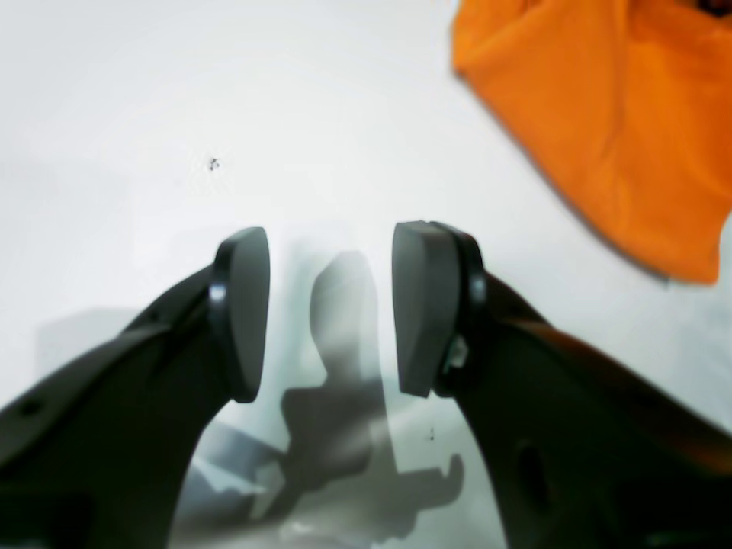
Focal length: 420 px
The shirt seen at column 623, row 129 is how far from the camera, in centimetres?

20.6 cm

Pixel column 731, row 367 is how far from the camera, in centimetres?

22.9 cm

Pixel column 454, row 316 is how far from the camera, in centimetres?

8.3 cm

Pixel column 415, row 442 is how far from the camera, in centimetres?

14.5 cm

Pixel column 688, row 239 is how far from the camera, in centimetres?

21.5 cm

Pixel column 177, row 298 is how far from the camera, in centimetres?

8.4 cm

